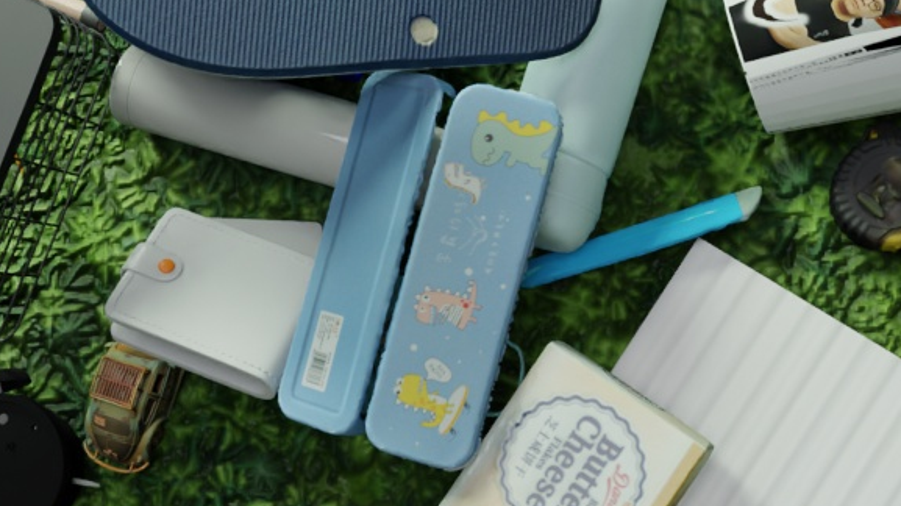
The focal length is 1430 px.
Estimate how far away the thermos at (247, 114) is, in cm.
86.6
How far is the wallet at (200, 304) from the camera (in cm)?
85.7
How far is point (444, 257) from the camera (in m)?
0.768
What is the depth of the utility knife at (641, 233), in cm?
83.3
